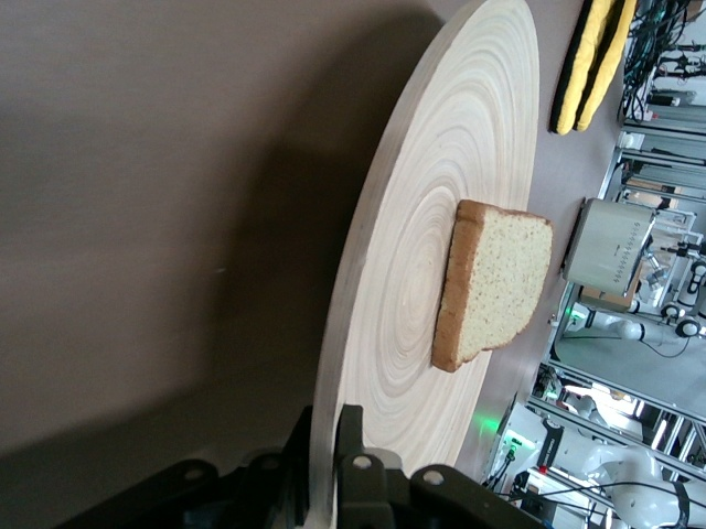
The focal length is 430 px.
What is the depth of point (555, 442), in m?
1.141
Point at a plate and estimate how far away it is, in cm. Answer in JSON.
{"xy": [441, 209], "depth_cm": 23.8}
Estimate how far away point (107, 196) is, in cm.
10.6
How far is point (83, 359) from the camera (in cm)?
11.4
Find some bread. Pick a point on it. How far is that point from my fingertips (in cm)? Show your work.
Where the fingertips would meet: pixel (329, 430), depth ≈ 16.4 cm
Bread: pixel (496, 281), depth ≈ 29.7 cm
Ahead = object depth − fingertip depth = 29.7 − 16.4 = 13.3 cm
Right of the fingertips ≈ 10.8 cm
Down from the fingertips ≈ -5.4 cm
Distance = √(ahead² + right² + down²) = √(13.3² + 10.8² + (-5.4)²) = 18.0 cm
